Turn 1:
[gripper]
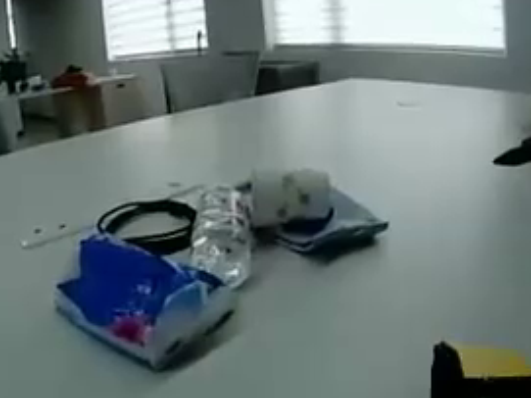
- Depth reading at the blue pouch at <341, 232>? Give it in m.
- approx. 0.425 meters
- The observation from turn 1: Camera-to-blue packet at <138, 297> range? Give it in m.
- approx. 0.285 meters
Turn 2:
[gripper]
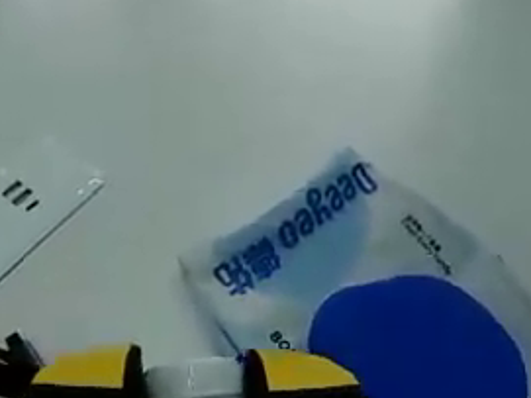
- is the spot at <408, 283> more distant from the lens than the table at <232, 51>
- nope
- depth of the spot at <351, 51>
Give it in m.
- approx. 0.319 meters
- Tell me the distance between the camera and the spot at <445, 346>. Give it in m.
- approx. 0.153 meters
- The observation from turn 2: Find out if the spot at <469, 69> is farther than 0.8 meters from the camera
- nope
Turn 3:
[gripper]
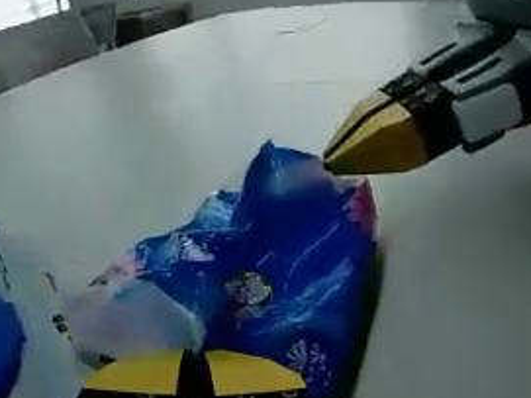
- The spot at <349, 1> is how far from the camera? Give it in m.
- approx. 1.880 meters
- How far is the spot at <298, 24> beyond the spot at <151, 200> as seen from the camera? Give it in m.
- approx. 0.710 meters
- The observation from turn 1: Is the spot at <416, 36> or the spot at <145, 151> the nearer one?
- the spot at <145, 151>
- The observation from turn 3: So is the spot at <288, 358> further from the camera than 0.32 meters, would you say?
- nope
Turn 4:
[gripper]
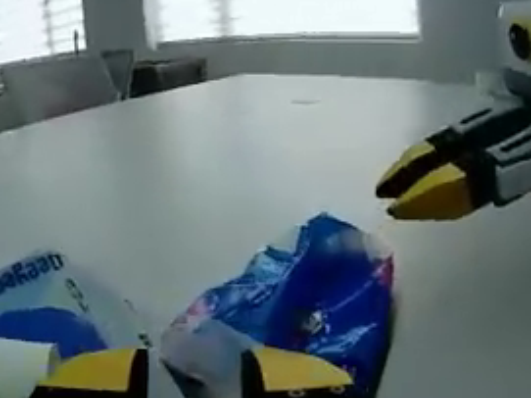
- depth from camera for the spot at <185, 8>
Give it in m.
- approx. 2.433 meters
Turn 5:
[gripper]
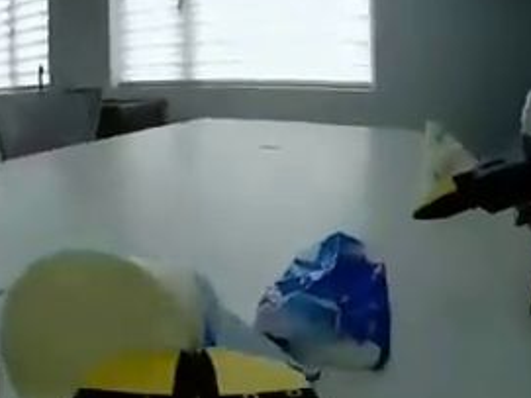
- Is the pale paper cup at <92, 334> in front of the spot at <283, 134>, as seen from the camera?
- yep
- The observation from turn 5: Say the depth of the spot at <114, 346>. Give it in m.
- approx. 0.106 meters
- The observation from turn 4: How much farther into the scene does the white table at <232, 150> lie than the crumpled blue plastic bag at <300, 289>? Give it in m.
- approx. 0.417 meters
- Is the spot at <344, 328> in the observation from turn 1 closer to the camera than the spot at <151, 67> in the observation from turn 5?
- yep
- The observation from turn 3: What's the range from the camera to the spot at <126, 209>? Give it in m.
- approx. 0.282 meters
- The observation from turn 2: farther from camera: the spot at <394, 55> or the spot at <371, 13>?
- the spot at <371, 13>
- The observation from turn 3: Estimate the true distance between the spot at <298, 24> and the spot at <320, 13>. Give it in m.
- approx. 0.219 meters
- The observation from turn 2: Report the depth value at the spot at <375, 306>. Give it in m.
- approx. 0.164 meters
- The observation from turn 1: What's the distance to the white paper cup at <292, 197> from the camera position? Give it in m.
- approx. 0.437 meters
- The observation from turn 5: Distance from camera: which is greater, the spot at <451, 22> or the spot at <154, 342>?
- the spot at <451, 22>
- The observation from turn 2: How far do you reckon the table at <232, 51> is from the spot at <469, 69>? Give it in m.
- approx. 0.210 meters
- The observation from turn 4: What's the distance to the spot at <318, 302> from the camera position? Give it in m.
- approx. 0.223 meters
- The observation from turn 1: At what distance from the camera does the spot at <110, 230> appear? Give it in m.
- approx. 0.477 meters
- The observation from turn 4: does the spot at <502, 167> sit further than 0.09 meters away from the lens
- yep
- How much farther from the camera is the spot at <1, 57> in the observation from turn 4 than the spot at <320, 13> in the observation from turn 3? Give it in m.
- 2.433 meters
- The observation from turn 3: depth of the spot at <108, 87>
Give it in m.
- approx. 0.656 meters
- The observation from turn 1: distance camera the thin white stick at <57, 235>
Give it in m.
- approx. 0.474 meters
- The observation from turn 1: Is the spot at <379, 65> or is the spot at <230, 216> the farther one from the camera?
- the spot at <379, 65>
